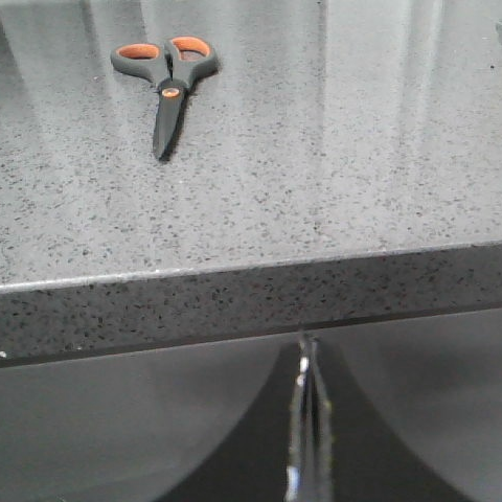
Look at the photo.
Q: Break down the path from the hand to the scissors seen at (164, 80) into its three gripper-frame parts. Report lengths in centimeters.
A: left by 9.8 centimetres, up by 4.9 centimetres, forward by 27.6 centimetres
